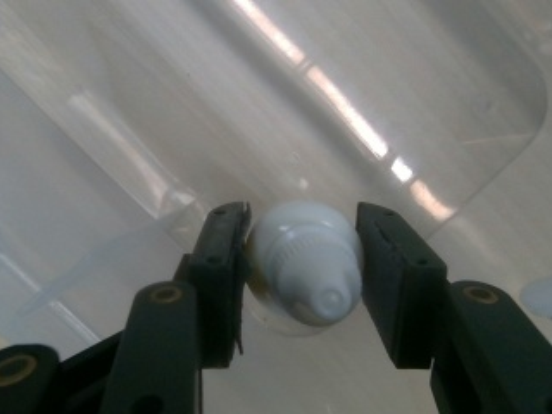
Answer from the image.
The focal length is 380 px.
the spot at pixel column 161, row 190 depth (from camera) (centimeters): 18.2
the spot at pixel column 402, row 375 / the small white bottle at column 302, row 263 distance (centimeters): 15.5
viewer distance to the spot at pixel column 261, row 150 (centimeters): 17.9
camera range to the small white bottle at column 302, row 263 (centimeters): 7.8
